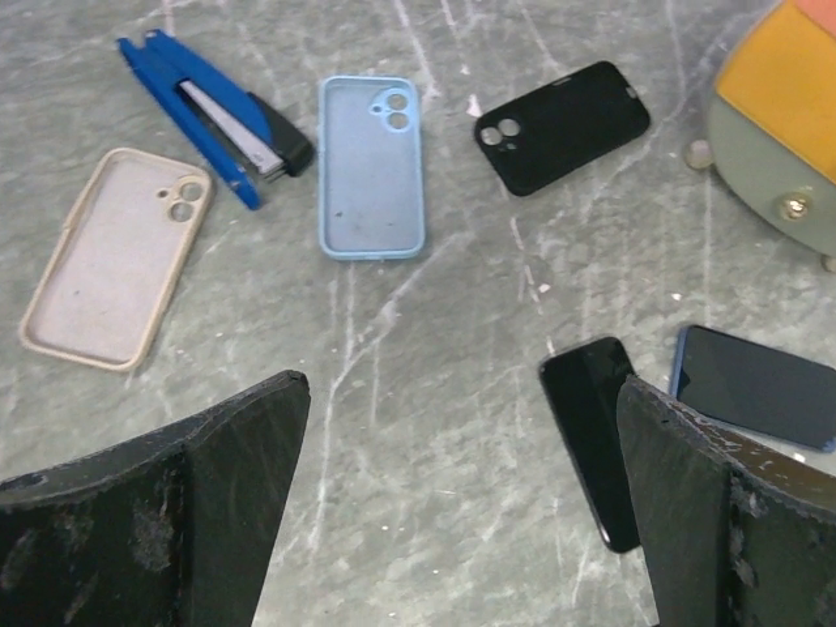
Determine how far the end effector tips are from the black phone near <594, 438>. Roughly is fine.
Answer:
11 inches
Determine how far the end effector tips are from the beige case near <114, 255>. Roughly is fine.
Answer:
14 inches
